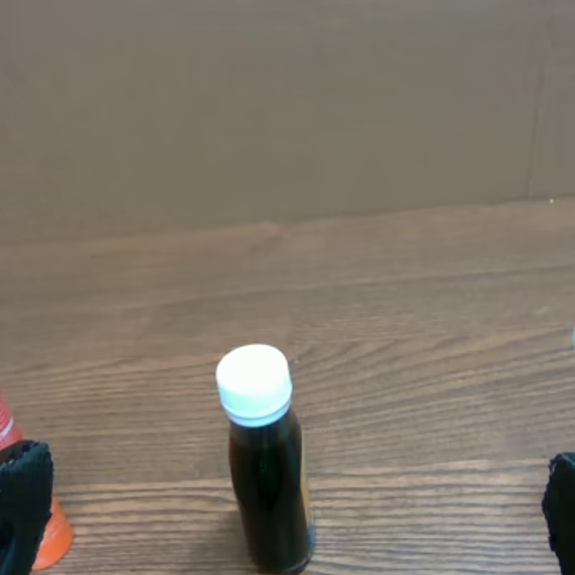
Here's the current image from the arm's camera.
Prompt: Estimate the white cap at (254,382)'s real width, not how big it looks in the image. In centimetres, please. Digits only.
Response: 2.9

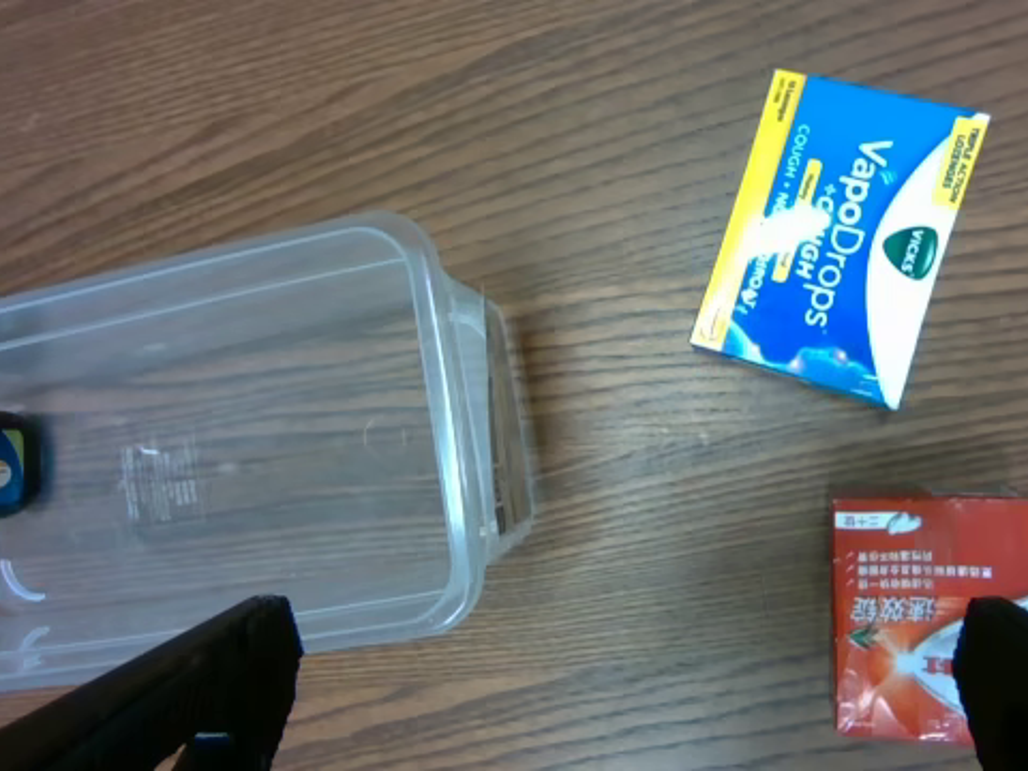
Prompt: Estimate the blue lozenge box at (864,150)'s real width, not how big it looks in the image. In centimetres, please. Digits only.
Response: 7.9

